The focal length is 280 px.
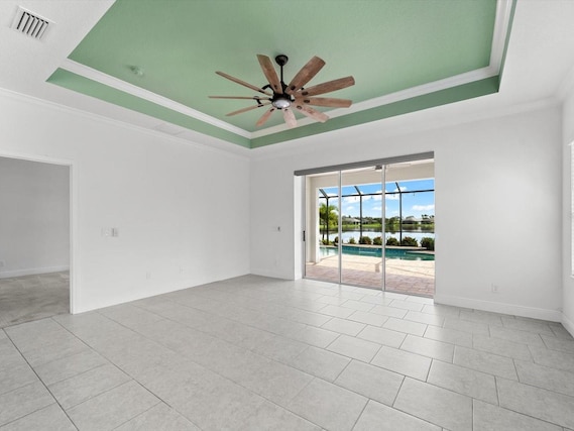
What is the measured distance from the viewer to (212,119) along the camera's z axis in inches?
196

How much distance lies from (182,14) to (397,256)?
6.40 meters

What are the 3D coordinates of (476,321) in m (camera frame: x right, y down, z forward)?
(2.40, 1.34, 3.52)

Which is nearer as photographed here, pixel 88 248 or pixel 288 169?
pixel 88 248

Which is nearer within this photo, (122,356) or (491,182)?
(122,356)

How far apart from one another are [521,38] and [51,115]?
17.1 feet

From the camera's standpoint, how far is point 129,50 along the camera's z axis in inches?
118

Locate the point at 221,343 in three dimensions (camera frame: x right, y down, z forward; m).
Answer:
(-0.69, 1.34, 2.88)

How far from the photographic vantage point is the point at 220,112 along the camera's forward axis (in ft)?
15.6

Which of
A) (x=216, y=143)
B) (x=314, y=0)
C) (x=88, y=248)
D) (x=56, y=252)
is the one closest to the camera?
(x=314, y=0)

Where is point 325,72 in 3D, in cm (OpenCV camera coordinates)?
(48, -180, 349)

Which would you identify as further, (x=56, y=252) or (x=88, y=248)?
(x=56, y=252)

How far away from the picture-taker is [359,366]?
2432 millimetres

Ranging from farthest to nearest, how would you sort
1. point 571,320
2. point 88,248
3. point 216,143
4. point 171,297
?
point 216,143, point 171,297, point 88,248, point 571,320

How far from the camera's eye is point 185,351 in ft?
8.90

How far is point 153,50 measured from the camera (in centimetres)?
302

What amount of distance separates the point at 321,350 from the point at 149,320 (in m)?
2.27

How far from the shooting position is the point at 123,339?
2.98 m

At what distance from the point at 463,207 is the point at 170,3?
4357 mm

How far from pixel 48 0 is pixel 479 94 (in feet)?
14.4

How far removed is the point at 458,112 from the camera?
154 inches

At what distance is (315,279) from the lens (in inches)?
236

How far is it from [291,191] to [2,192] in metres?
6.46
